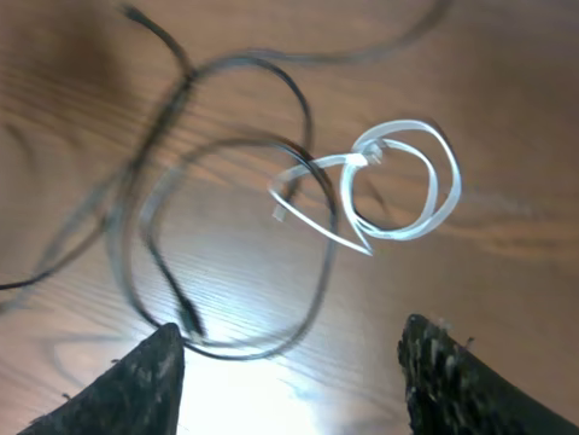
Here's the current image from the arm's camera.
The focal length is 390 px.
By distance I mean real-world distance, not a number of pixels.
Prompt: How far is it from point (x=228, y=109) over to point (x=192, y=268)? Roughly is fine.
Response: about 167 millimetres

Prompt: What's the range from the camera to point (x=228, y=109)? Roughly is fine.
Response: about 397 millimetres

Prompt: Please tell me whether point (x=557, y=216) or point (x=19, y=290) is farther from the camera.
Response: point (x=19, y=290)

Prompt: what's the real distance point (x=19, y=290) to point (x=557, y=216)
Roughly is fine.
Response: about 553 millimetres

